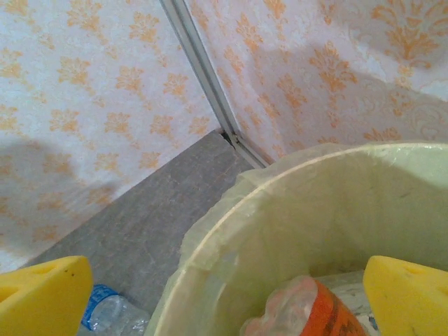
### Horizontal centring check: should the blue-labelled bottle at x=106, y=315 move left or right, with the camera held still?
right

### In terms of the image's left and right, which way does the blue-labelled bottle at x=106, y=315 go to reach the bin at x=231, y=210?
right

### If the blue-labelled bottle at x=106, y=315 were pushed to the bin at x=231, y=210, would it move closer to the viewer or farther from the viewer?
closer

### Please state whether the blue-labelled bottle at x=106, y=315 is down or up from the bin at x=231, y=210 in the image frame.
down

